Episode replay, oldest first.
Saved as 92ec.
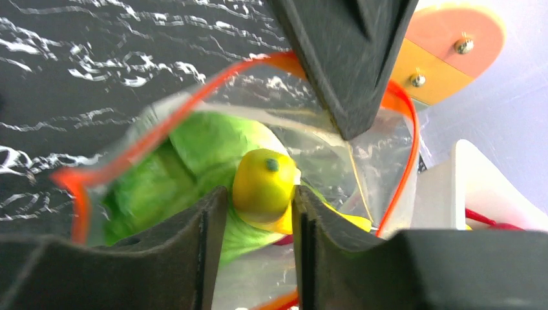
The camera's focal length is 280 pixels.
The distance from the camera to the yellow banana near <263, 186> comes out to 5.1 inches.
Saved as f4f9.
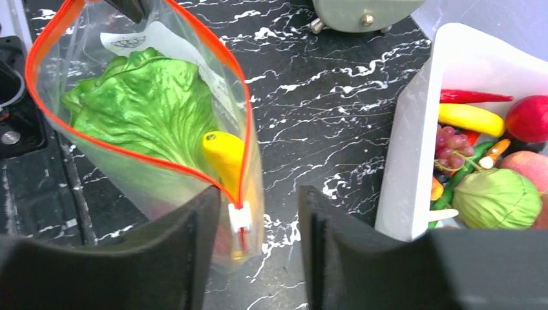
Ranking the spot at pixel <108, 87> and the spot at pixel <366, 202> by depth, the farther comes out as the spot at pixel <366, 202>.
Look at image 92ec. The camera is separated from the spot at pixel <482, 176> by 17.2 inches.
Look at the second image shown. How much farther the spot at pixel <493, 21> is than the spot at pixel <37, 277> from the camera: 18.9 inches.
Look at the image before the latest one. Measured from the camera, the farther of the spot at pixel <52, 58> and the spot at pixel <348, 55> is the spot at pixel <52, 58>.
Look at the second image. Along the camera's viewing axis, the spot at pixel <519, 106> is 17.2 inches out.
